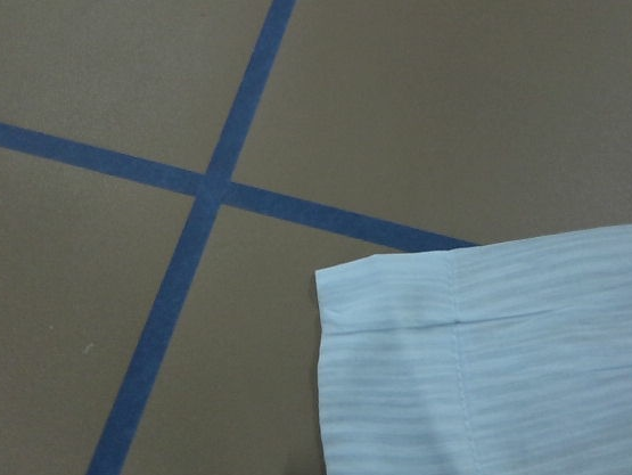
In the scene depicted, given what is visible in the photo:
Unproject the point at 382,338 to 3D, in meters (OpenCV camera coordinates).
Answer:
(0.022, 0.034, 0.176)

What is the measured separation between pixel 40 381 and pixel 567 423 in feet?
0.556

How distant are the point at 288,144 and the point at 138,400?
106 millimetres

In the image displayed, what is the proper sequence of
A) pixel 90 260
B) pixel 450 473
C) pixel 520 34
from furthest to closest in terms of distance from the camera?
pixel 520 34, pixel 90 260, pixel 450 473

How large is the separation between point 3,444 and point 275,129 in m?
0.141

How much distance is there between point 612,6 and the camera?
235 mm

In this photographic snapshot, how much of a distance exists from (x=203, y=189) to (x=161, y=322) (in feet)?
0.169

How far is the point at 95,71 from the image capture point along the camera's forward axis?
0.711 feet

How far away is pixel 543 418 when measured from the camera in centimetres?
16.7

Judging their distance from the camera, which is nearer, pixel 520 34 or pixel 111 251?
pixel 111 251

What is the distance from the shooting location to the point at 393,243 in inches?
7.54

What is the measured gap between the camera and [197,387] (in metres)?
0.171

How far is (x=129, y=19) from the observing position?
0.227 metres

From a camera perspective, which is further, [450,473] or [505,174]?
[505,174]

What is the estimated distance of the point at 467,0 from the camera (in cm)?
23.4

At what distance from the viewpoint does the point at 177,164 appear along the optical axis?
0.661 ft

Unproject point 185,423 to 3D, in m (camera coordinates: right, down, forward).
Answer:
(-0.041, 0.059, 0.167)

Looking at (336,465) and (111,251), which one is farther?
(111,251)

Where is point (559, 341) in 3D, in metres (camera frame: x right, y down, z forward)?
(0.082, 0.035, 0.177)

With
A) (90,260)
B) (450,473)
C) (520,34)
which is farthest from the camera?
(520,34)

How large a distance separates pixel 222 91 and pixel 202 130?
0.064 ft

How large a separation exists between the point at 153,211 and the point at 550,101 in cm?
16.3

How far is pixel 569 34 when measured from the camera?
0.749 feet
